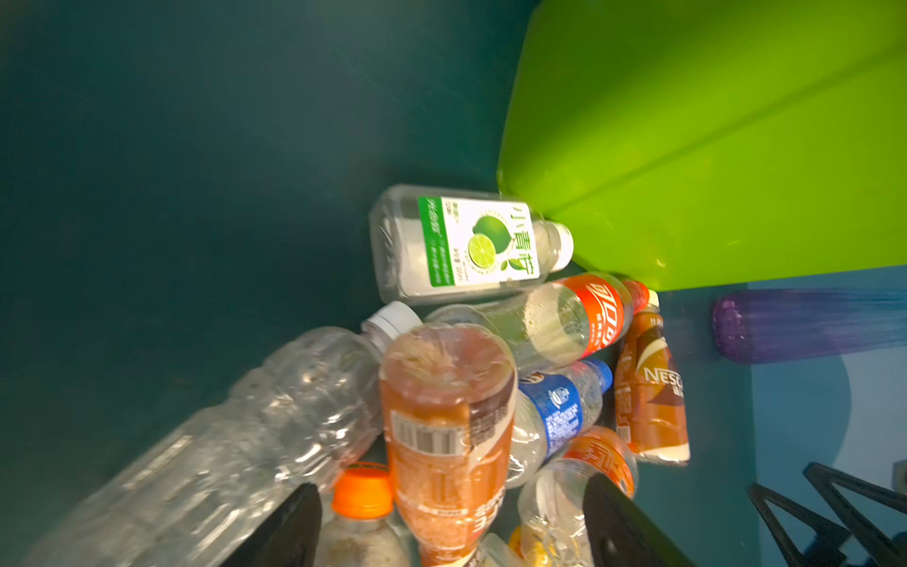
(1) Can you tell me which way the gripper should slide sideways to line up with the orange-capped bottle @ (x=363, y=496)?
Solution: left
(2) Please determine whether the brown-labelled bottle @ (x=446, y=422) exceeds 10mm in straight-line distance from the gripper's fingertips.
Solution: yep
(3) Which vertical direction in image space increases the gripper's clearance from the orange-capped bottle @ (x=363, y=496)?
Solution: up
